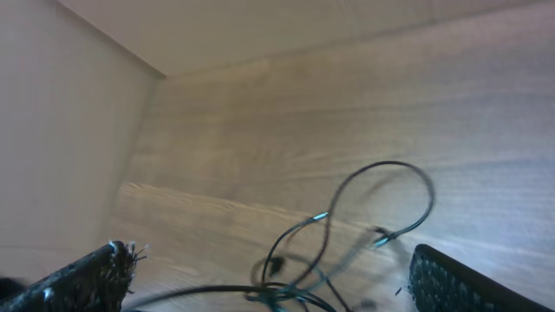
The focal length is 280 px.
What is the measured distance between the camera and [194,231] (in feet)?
2.164

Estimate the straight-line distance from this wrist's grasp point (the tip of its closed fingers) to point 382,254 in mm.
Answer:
390

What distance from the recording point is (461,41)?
47.1 cm

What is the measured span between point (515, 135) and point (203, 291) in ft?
2.008

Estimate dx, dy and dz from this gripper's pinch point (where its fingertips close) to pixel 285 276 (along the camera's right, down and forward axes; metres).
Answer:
(0.019, 0.182, 0.406)

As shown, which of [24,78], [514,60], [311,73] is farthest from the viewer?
[24,78]

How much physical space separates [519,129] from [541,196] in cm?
9.5

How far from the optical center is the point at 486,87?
0.427 metres

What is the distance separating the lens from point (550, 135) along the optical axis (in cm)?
36.8

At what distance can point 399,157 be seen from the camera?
18.25 inches

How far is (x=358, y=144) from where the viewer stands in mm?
511

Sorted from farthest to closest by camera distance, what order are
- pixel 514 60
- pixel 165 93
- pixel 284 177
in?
pixel 165 93 > pixel 284 177 > pixel 514 60

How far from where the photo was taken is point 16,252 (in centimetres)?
71.1

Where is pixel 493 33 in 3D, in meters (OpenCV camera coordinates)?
(0.351, -0.195, 0.448)

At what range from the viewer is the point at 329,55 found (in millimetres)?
618

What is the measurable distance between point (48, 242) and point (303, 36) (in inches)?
33.95

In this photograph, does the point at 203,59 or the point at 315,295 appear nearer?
the point at 315,295

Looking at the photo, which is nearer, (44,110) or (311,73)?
(311,73)

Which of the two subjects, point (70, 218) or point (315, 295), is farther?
point (70, 218)

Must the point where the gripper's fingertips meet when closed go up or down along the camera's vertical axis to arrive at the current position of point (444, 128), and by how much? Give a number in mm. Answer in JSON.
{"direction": "up", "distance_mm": 76}

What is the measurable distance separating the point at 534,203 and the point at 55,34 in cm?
109.6

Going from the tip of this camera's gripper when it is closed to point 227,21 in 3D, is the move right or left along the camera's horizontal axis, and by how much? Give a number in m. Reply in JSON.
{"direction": "left", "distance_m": 0.108}

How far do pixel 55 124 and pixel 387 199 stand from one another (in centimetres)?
86.8

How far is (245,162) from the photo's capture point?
0.645 m

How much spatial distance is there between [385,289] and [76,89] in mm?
929

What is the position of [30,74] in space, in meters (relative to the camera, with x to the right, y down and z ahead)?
(-0.638, -0.208, 0.728)

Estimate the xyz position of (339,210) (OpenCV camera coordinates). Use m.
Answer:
(0.112, 0.096, 0.488)
